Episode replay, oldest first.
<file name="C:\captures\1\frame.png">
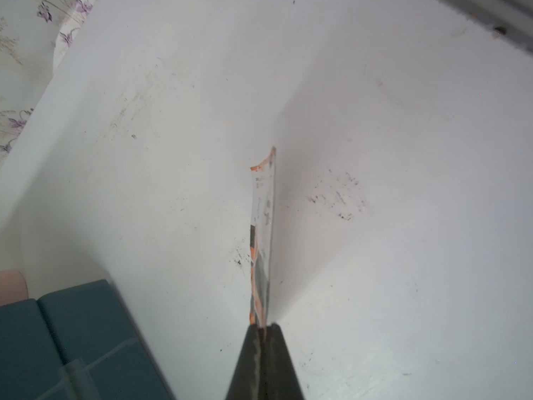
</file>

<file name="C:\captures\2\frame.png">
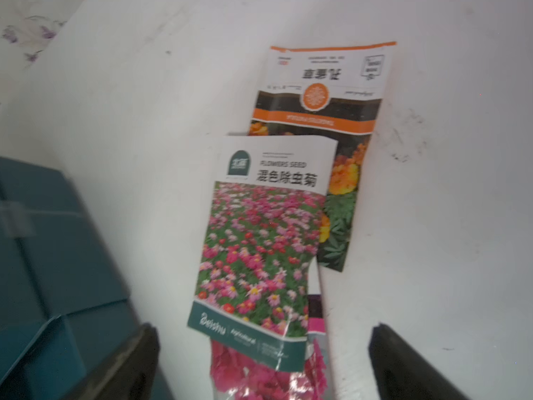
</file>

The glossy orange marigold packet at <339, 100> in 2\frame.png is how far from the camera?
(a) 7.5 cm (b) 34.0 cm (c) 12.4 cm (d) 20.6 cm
d
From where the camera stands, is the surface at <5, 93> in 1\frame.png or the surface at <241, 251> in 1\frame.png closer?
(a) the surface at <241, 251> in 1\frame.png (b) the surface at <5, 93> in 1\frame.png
a
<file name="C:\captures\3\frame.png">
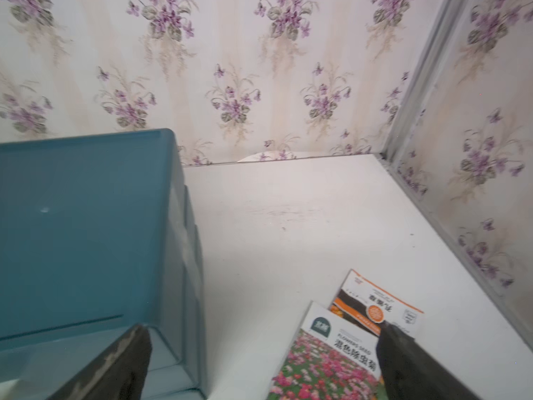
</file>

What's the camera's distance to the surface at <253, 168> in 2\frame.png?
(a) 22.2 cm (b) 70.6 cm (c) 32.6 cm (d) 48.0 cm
a
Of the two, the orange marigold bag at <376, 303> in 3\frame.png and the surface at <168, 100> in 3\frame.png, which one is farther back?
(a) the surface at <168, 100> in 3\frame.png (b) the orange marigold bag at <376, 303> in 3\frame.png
a
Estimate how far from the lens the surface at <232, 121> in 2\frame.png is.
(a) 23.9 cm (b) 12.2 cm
a
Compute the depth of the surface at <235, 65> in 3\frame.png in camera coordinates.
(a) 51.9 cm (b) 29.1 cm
a
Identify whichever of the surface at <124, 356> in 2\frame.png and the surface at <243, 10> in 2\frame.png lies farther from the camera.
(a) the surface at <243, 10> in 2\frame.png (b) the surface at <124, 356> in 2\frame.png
a
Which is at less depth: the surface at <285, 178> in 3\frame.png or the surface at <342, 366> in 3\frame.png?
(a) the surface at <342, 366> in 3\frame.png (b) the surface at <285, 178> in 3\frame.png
a
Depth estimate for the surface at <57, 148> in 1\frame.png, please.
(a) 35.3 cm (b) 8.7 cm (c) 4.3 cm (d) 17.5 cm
a
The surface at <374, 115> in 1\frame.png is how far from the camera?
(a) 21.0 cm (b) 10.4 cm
a
